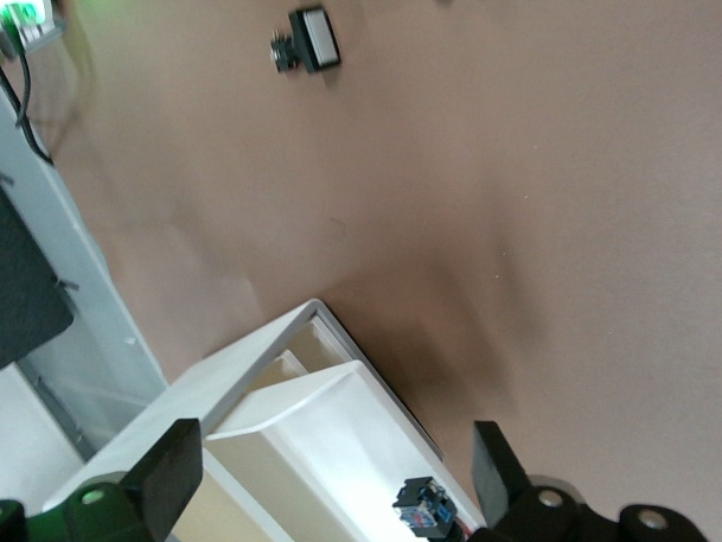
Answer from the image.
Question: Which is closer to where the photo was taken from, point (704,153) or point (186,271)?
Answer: point (704,153)

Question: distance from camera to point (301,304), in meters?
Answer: 0.594

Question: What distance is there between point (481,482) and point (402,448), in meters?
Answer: 0.255

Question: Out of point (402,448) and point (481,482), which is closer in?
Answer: point (481,482)

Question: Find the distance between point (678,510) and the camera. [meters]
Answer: 0.466

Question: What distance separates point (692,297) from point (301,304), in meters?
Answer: 0.414

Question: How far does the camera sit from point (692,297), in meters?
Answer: 0.360

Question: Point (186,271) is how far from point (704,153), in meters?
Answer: 0.622

